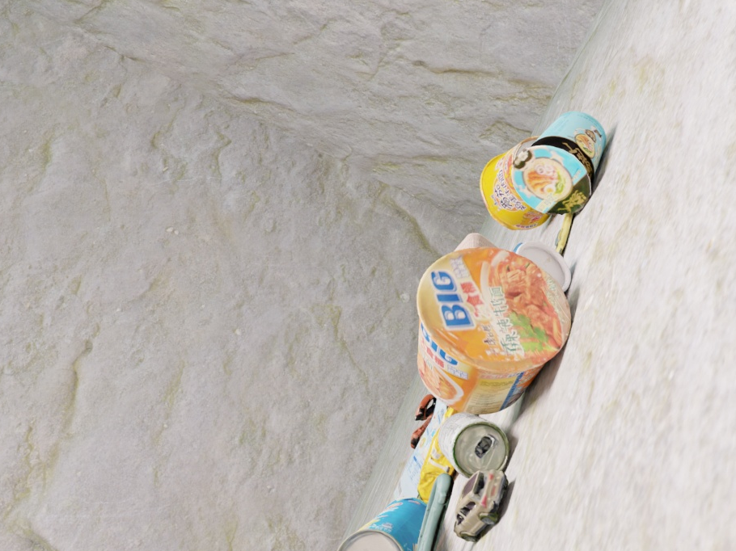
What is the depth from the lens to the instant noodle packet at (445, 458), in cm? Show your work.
Opposite edges: (464, 412), (424, 500)
Actual span parallel to the image plane ≈ 12.8 cm
Apparent span = √((464 − 424)² + (500 − 412)²) = 97 px
Focal length ≈ 740 px
Distance = focal length × actual span / apparent span = 740 × 12.8 / 97 = 97.6 cm
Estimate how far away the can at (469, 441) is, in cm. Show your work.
Opposite edges: (438, 445), (509, 445)
Actual span parallel to the image plane ≈ 7.2 cm
Apparent span = 509 − 438 = 71 px
Distance = focal length × actual span / apparent span = 740 × 7.2 / 71 = 75.0 cm
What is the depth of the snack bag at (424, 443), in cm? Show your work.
Opposite edges: (444, 403), (408, 498)
Actual span parallel to the image plane ≈ 15.5 cm
Apparent span = √((444 − 408)² + (498 − 403)²) = 102 px
Distance = focal length × actual span / apparent span = 740 × 15.5 / 102 = 112.5 cm
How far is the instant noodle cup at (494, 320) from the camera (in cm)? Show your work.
Opposite edges: (491, 246), (491, 413)
Actual span parallel to the image plane ≈ 16.9 cm
Apparent span = 413 − 246 = 167 px
Distance = focal length × actual span / apparent span = 740 × 16.9 / 167 = 74.9 cm
